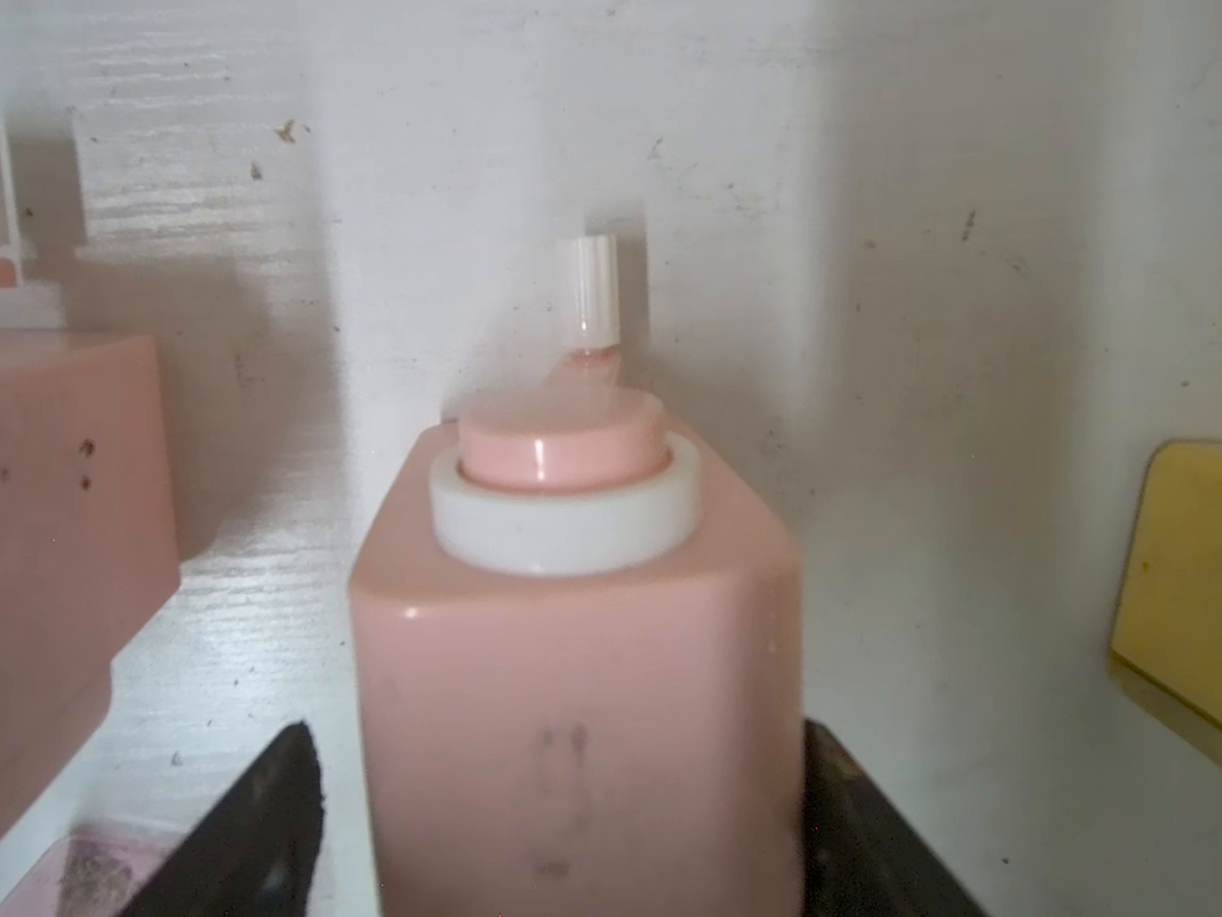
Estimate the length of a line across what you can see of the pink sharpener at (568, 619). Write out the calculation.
Physical span ≈ 5.0 cm
Endpoints: (353, 623), (801, 616)
Span in pixels = √((801 - 353)² + (623 - 616)²) = 448 px
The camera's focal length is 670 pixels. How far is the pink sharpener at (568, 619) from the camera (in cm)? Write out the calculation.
Distance = focal length × physical span / span in pixels = 670 × 5.0 / 448 = 7.5 cm
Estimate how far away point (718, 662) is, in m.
0.072
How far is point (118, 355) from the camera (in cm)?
11.7
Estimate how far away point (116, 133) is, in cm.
12.3
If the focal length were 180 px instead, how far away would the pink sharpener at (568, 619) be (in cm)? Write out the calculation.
Distance = focal length × physical span / span in pixels = 180 × 5.0 / 448 = 2.0 cm
